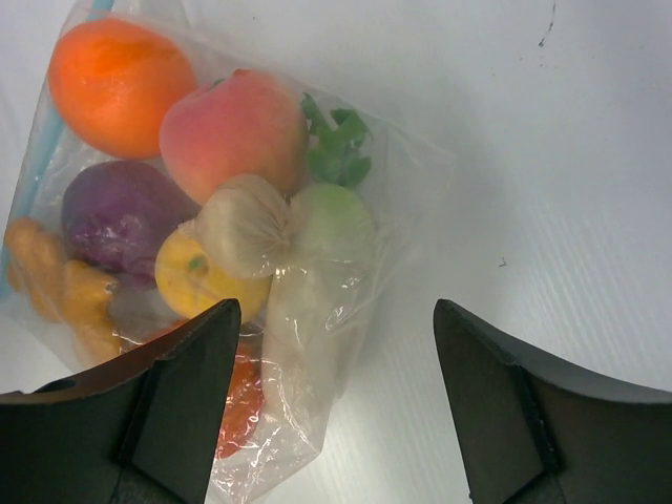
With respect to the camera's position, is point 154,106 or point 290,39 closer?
point 154,106

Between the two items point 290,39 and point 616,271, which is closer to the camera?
point 616,271

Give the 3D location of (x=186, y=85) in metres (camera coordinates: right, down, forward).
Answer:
(-0.086, -0.096, 0.228)

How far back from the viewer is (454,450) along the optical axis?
0.237m

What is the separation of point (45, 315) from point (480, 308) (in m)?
0.264

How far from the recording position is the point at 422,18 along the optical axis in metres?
0.236

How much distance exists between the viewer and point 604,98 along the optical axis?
8.48 inches

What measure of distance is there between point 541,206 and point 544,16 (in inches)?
4.08

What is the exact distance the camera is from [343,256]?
197 millimetres

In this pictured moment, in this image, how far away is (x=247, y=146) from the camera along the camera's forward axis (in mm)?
197

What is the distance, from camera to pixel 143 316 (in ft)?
0.747

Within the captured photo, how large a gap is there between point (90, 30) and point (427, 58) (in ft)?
0.594

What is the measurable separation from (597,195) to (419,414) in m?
0.156

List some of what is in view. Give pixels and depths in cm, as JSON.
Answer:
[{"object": "white garlic", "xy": [247, 225], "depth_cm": 17.9}]

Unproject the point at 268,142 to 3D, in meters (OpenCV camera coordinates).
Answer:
(-0.035, -0.056, 0.200)

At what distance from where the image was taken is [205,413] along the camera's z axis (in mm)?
113

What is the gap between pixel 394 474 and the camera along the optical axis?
0.245 m

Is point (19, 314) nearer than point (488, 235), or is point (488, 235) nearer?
point (488, 235)
